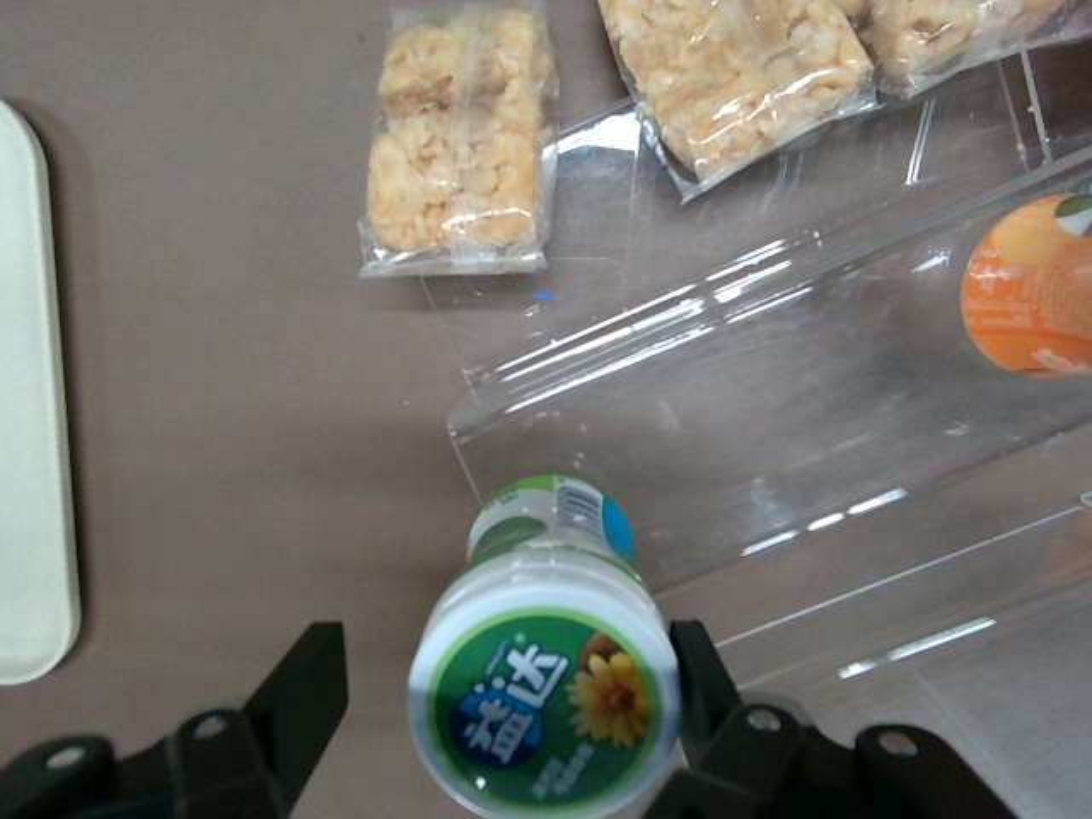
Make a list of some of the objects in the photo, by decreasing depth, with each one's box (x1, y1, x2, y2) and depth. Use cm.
- white plastic tray: [0, 101, 80, 684], 30.7 cm
- clear plastic container: [428, 43, 1092, 819], 28.8 cm
- wrapped rice cracker snack: [599, 0, 875, 201], 22.8 cm
- wrapped rice cracker snack: [360, 2, 558, 276], 22.5 cm

